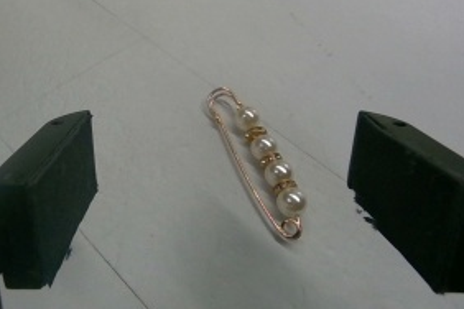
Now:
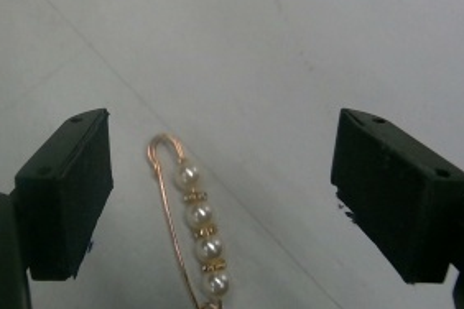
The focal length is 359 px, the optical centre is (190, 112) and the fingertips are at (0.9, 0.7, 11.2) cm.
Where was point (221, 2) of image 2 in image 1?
[248, 13]
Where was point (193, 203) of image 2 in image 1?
[256, 137]
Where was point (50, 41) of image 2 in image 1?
[110, 35]
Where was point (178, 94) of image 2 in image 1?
[226, 67]
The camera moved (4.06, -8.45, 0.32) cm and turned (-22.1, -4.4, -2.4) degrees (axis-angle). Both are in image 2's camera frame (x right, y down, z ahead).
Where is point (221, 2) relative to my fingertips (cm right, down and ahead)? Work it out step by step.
Match in image 1: (248, 13)
Lens distortion: small
With the camera's turn undone = (248, 13) rotated by (22.1, 4.4, 2.4) degrees = (301, -163)
Shift in y = -163 - 2 = -165 px
Pixels from centre = -163 - 112 = -275 px
Depth = (focal length · move down - pixels from centre · move ahead) / shift = (359 · (-8.45) - (-275) · 0.32) / (-165) = (-3033.55 - (-88)) / (-165) = -2945.55 / (-165) = 17.9 cm
Right of the camera = (x - centre x) · depth / focal length = (221 - 190) · 17.9 / 359 = 1.5 cm
Down from the camera = (y - centre y) · depth / focal length = (2 - 112) · 17.9 / 359 = -5.5 cm
Offset = (right, down, depth) - fingertips = (1.5, -5.5, 17.9) - (0.9, 0.7, 11.2) = (0.6, -6.2, 6.7) cm
Between the fingers? no
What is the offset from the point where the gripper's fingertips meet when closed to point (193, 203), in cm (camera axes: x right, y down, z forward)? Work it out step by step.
Match in image 1: (256, 137)
Lens distortion: small
With the camera's turn undone = (256, 137) rotated by (22.1, 4.4, 2.4) degrees = (291, -3)
Shift in y = -3 - 203 = -206 px
Pixels from centre = -3 - 112 = -115 px
Depth = (focal length · move down - pixels from centre · move ahead) / shift = (359 · (-8.45) - (-115) · 0.32) / (-206) = (-3033.55 - (-36.8)) / (-206) = -2996.75 / (-206) = 14.5 cm
Right of the camera = (x - centre x) · depth / focal length = (193 - 190) · 14.5 / 359 = 0.1 cm
Down from the camera = (y - centre y) · depth / focal length = (203 - 112) · 14.5 / 359 = 3.7 cm
Offset = (right, down, depth) - fingertips = (0.1, 3.7, 14.5) - (0.9, 0.7, 11.2) = (-0.8, 3.0, 3.3) cm
Between the fingers? no
